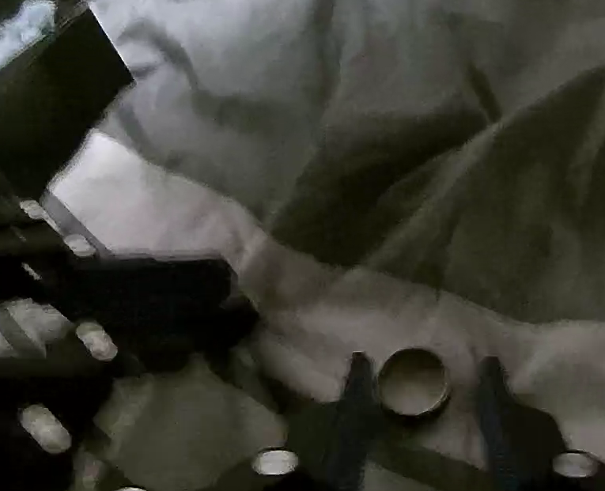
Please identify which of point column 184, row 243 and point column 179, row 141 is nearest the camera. point column 184, row 243
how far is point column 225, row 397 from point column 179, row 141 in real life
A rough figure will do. roughly 12 centimeters
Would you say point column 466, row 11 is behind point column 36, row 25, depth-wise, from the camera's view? nope
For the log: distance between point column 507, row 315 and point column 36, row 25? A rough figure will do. roughly 143 centimeters
